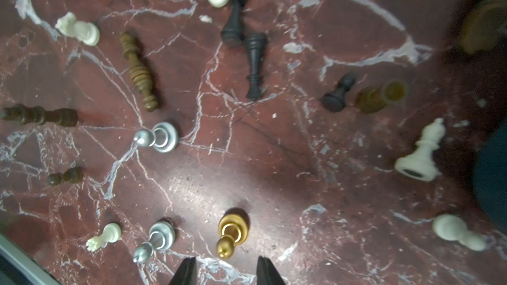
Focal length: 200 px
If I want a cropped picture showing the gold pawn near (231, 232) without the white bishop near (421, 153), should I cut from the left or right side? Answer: right
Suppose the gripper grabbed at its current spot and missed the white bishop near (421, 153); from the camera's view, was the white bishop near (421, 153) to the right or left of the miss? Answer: right
